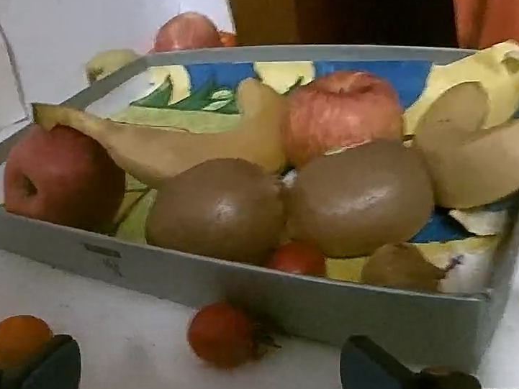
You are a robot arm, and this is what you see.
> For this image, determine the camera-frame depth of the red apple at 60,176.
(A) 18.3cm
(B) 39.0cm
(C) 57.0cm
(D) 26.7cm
(D)
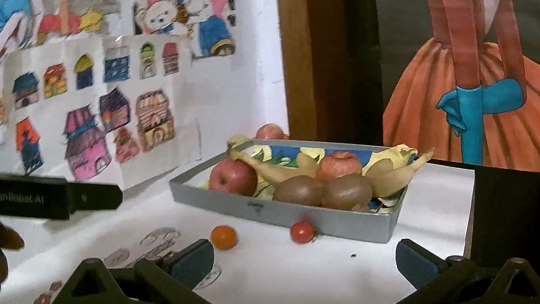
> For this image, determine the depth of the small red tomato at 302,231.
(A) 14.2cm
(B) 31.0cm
(B)
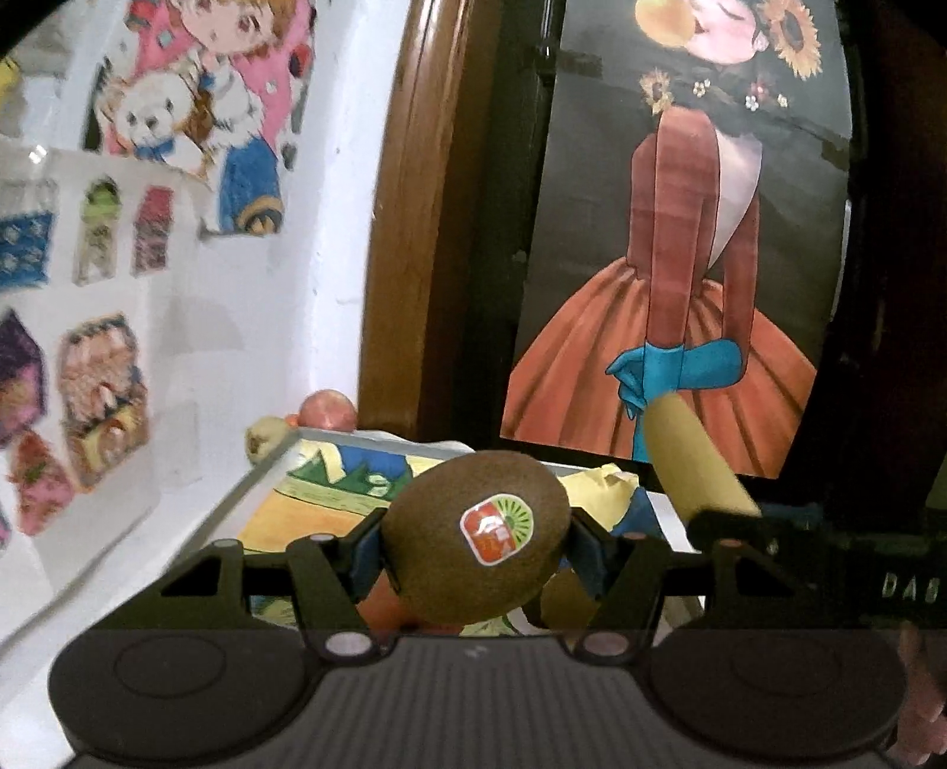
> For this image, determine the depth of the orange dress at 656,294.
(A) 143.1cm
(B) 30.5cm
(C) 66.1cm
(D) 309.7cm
(C)
